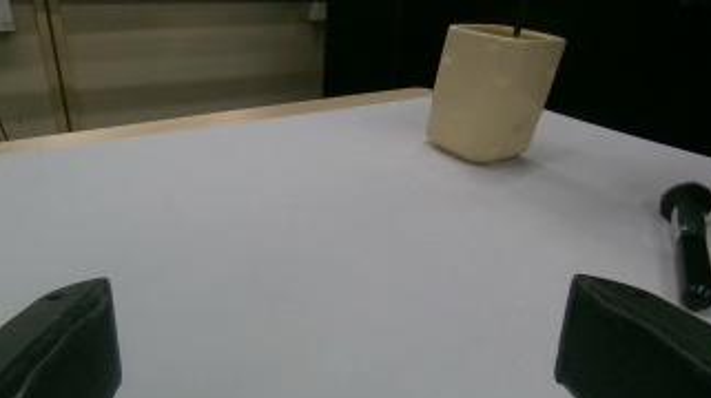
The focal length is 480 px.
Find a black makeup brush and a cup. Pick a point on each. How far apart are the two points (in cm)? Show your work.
Black makeup brush: at (685, 204), depth ≈ 36.3 cm
Cup: at (497, 71), depth ≈ 39.8 cm
Offset across the image ≈ 17.3 cm
Depth offset = 39.8 - 36.3 = 3.5 cm
Straight-line distance = √(offset across the image² + depth offset²) = √(17.3² + 3.5²) = 17.7 cm
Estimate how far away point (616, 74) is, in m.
0.885
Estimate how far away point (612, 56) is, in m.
0.886
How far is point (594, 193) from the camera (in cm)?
41.3
